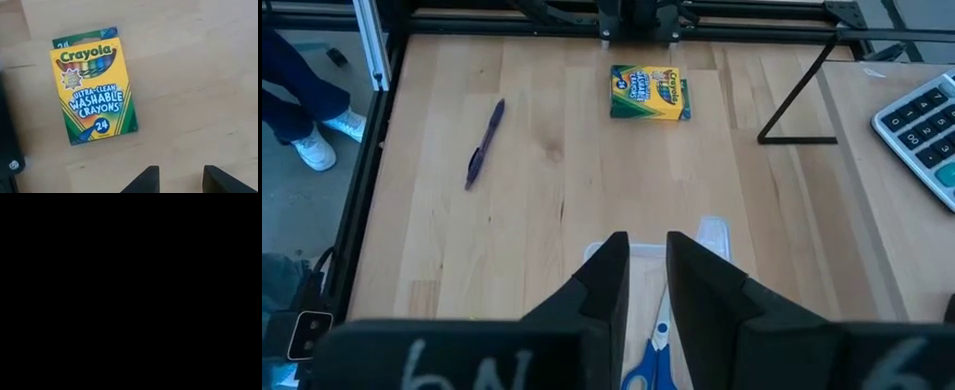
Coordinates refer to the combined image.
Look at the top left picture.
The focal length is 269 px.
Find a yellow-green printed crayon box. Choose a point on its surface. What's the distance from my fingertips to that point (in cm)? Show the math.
Where the fingertips would meet: pixel (178, 180), depth ≈ 11.0 cm
Yellow-green printed crayon box: pixel (92, 84), depth ≈ 27.5 cm
Forward = object depth − fingertip depth = 27.5 − 11.0 = 16.5 cm
Right of the fingertips ≈ -7.3 cm
Down from the fingertips ≈ -7.0 cm
Total distance = √(forward² + right² + down²) = √(16.5² + (-7.3)² + (-7.0)²) = 19.4 cm
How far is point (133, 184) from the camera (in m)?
0.086
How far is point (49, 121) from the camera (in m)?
0.304
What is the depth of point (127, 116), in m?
0.279
